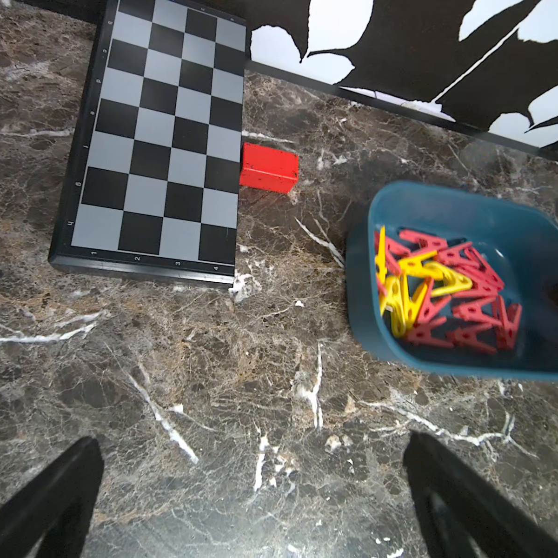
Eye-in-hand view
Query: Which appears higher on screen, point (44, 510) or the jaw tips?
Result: the jaw tips
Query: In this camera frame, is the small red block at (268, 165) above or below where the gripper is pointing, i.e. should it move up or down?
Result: up
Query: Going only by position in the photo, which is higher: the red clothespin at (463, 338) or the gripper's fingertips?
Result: the red clothespin at (463, 338)
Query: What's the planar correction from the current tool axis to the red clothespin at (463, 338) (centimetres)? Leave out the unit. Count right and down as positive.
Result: [22.6, 12.0]
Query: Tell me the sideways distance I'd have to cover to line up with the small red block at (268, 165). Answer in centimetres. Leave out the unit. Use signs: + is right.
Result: 1.8
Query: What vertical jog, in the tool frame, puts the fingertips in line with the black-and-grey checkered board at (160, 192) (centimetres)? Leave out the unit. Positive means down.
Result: -2.3
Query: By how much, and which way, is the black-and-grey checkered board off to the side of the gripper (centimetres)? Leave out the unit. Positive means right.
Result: -7.6
